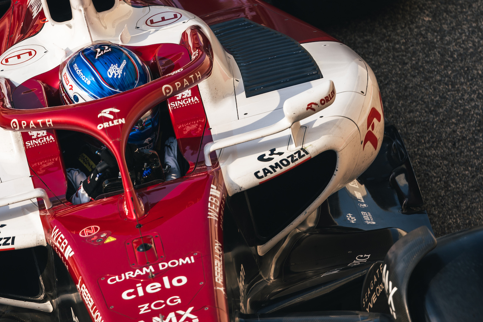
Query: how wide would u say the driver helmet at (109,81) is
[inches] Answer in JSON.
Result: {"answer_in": 9.1}
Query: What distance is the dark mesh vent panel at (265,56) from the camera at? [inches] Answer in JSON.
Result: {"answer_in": 86.4}
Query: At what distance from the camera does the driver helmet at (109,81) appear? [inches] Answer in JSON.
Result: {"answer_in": 78.1}
